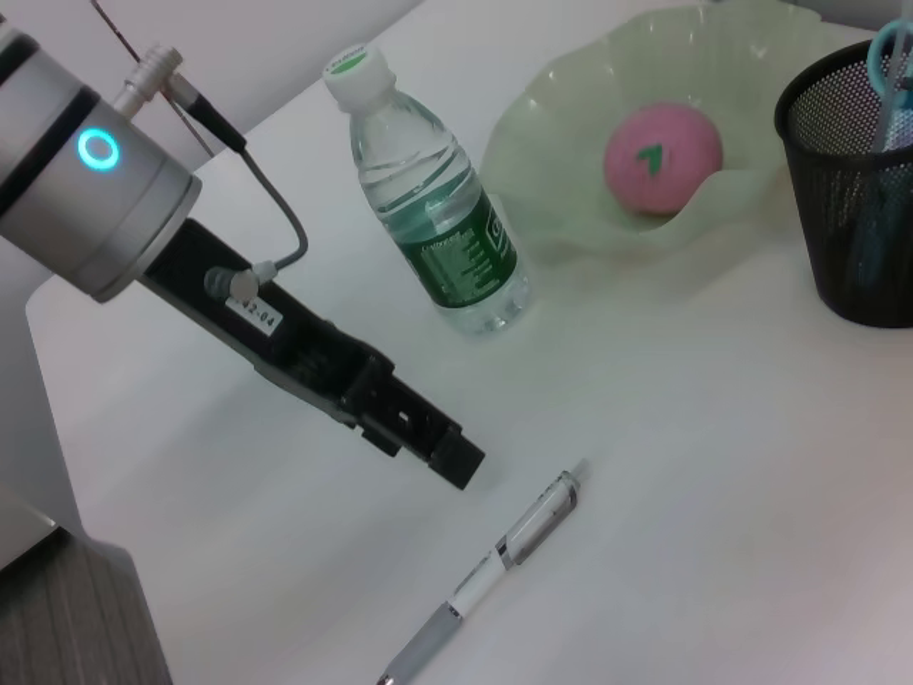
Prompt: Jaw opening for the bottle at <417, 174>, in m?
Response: ~0.058 m.

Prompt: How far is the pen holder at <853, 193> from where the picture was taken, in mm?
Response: ~356 mm.

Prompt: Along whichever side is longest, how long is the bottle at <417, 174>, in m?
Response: ~0.181 m.

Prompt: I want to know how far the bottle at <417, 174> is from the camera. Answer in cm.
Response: ~45.4 cm.

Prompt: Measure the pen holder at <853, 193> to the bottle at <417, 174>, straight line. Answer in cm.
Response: ~21.0 cm.

